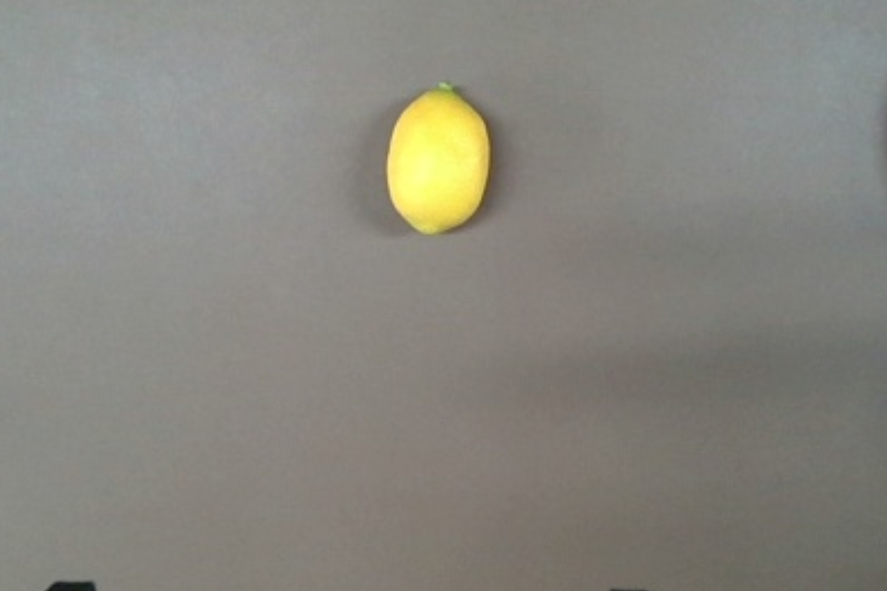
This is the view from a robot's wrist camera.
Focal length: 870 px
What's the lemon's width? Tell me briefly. The true width of the lemon is 64 millimetres.
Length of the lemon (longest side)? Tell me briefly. End to end, the lemon spans about 91 millimetres.
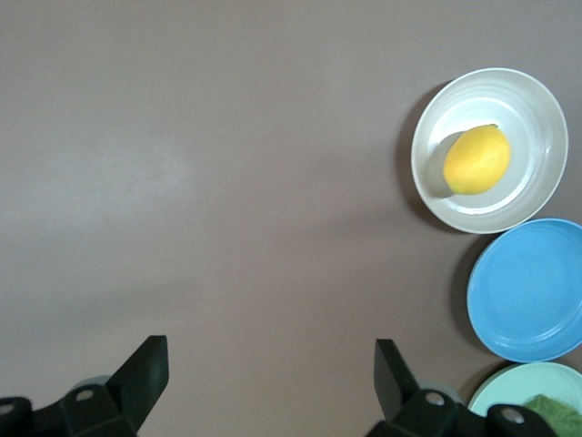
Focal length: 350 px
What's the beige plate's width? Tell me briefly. The true width of the beige plate is 198 millimetres.
